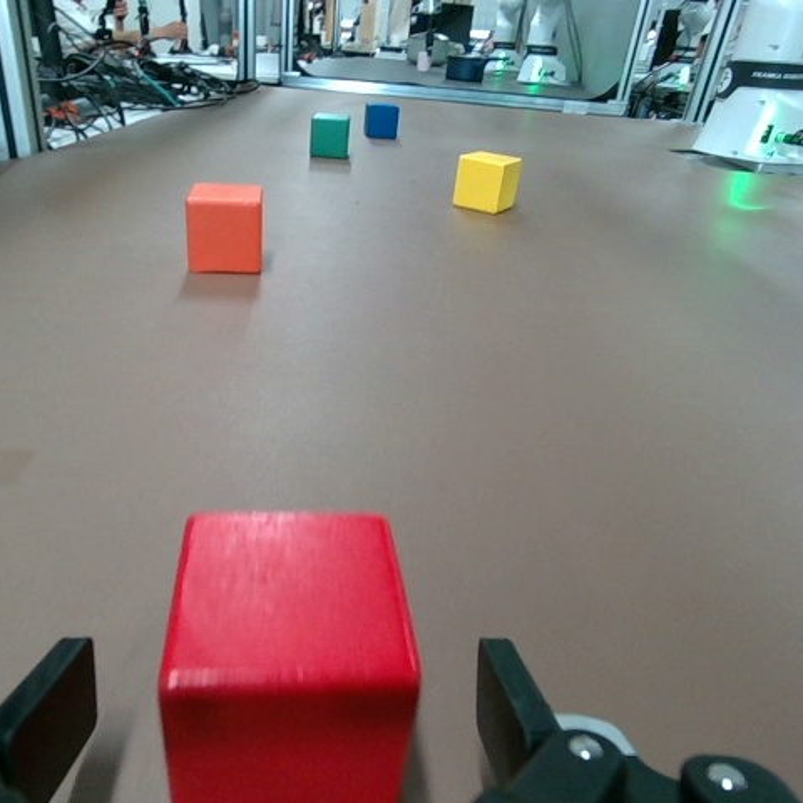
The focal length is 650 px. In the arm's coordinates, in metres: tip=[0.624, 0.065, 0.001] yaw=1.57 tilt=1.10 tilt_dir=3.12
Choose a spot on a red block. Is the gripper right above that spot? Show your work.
Red block: at (291, 659)
Where the gripper would land: (287, 653)
Error right in the picture: about 0.002 m
Error up in the picture: about -0.027 m
Picture right, in the arm's axes = (cos(yaw), sin(yaw)) = (cos(1.57), sin(1.57)) = (0.001, 1.000)
Picture up, in the arm's axes = (-sin(yaw), cos(yaw)) = (-1.000, 0.001)
Move = error right * picture right + error up * picture up = 0.002 * (0.001, 1.000) + (-0.027) * (-1.000, 0.001) = (0.027, 0.002) m
New position = tip + move = (0.624, 0.065) + (0.027, 0.002) = (0.651, 0.067) m
Distance to move = sqrt(0.027^2 + 0.002^2) = 0.027 m
Lined up (within 0.02 m)? 0.027 >= 0.02, so no
